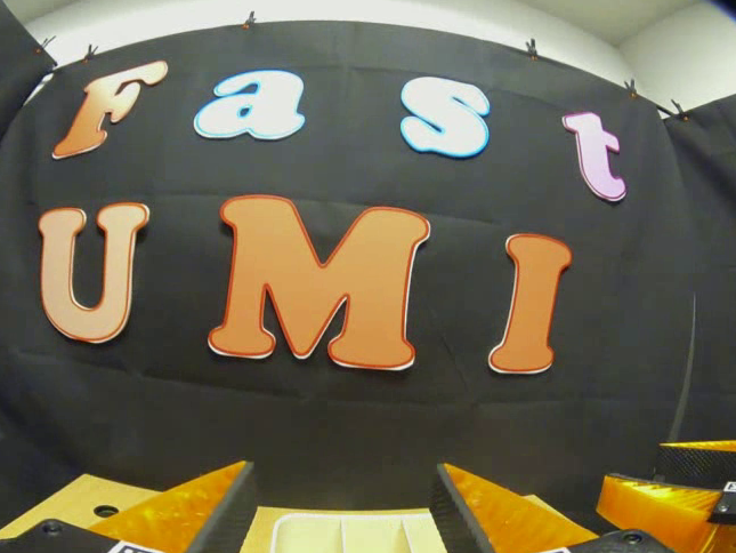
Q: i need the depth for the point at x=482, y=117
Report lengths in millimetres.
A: 646 mm.
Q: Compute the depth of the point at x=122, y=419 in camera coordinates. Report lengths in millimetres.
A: 573 mm.
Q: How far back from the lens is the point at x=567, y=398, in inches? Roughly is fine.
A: 24 in.
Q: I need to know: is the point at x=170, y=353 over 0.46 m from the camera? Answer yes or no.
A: Yes.
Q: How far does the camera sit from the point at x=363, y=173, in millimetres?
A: 626 mm.
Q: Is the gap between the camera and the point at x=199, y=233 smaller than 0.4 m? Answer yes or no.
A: No.
